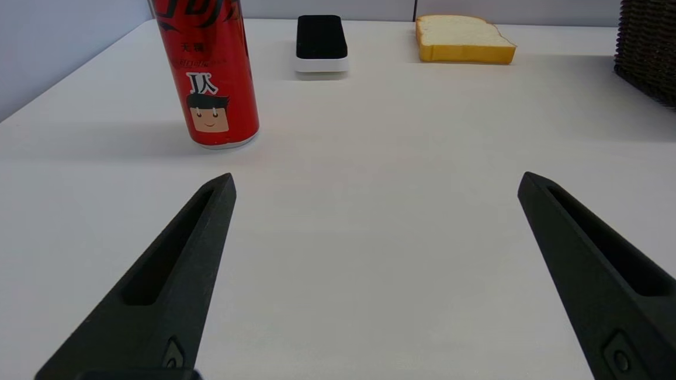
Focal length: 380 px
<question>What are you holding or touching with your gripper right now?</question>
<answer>My gripper is open and isn't holding or touching anything.</answer>
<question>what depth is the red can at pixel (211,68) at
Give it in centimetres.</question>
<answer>27.9 centimetres</answer>
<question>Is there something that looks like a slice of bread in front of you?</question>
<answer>Yes, near the back.</answer>
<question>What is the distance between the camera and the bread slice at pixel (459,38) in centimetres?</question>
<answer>48.1 centimetres</answer>
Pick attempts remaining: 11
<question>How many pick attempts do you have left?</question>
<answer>11 pick attempts</answer>
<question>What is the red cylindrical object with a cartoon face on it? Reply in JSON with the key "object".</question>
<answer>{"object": "drink can"}</answer>
